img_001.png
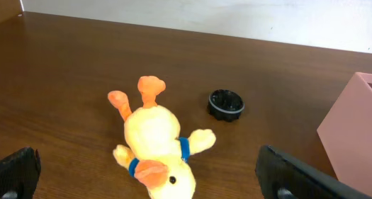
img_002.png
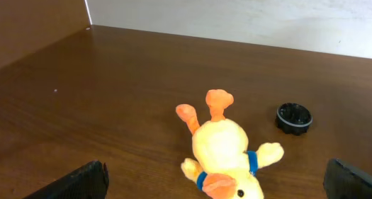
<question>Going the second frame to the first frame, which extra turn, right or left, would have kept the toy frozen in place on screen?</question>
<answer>left</answer>
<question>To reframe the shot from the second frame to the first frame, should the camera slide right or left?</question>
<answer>right</answer>
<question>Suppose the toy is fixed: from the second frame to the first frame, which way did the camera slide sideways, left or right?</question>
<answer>right</answer>
